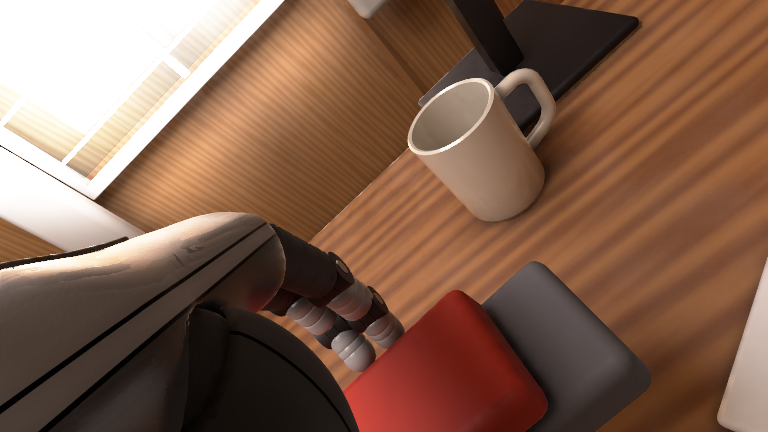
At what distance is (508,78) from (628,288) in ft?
0.559

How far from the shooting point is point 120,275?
2.83 inches

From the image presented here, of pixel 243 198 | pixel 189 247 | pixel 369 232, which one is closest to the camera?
pixel 189 247

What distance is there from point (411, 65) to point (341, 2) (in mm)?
340

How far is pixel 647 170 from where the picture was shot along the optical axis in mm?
320

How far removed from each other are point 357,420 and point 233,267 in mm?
108

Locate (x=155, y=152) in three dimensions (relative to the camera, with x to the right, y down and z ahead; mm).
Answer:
(-754, -210, 1501)

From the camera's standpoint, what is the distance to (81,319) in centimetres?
6.1

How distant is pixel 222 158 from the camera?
1.580 metres

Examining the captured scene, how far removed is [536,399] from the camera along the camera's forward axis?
147 mm

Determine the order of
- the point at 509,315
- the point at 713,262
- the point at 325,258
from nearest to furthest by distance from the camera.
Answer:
the point at 325,258, the point at 509,315, the point at 713,262

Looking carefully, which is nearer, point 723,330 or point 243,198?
point 723,330

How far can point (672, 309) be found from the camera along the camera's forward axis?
25.9 centimetres

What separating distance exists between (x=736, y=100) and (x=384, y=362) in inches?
11.87

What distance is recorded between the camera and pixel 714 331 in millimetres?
240

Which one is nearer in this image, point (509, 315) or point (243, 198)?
point (509, 315)

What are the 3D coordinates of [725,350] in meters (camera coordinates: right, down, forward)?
(0.175, 0.069, 0.233)

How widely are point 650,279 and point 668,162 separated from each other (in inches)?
3.58

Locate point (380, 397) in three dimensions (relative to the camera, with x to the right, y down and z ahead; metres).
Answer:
(-0.001, 0.071, 0.178)

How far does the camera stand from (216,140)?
60.78 inches

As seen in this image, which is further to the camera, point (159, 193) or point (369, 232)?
point (159, 193)

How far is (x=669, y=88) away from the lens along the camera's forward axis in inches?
13.74

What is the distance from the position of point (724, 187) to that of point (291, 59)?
4.614 feet
